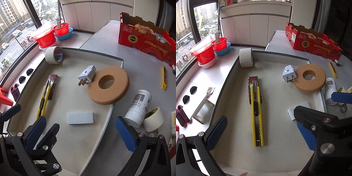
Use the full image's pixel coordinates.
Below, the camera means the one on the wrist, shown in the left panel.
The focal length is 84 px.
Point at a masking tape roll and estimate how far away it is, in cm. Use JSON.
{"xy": [53, 54], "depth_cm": 19.1}
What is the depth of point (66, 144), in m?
0.145
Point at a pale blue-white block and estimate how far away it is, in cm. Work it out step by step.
Position in the image: (80, 117)
Edge pixels: (67, 118), (93, 117)
Size in pixels = √((93 - 67)² + (118 - 117)²) = 26 px
Physical size ≈ 5.0 cm
Depth = focal length × physical size / size in pixels = 84 × 5.0 / 26 = 16.2 cm
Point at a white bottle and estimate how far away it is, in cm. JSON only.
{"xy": [139, 107], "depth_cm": 12.1}
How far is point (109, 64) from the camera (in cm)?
19.8
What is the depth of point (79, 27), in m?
1.154
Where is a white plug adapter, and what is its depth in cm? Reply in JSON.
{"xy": [87, 76], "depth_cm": 16.2}
